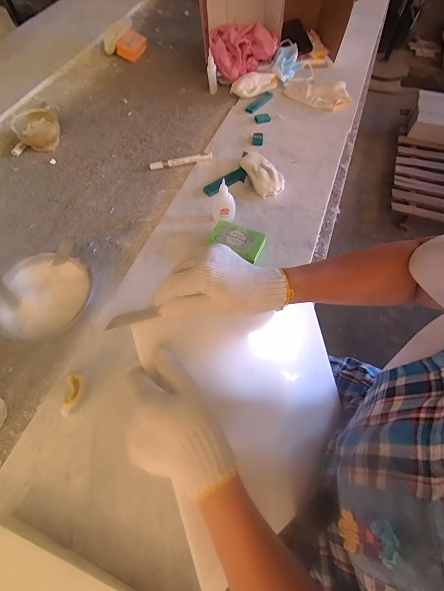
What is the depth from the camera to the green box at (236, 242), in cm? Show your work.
Edges: (213, 229), (262, 251)
Real span parallel to the image plane ≈ 9.8 cm
Span in the image = √((262 - 213)² + (251 - 229)²) = 54 px
Focal length ≈ 280 px
Distance from the camera = focal length · real span / span in the image = 280 · 9.8 / 54 = 50.8 cm
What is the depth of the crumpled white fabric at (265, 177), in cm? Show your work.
Edges: (243, 153), (280, 193)
Real span parallel to the image plane ≈ 11.6 cm
Span in the image = √((280 - 243)² + (193 - 153)²) = 54 px
Distance from the camera = focal length · real span / span in the image = 280 · 11.6 / 54 = 60.1 cm
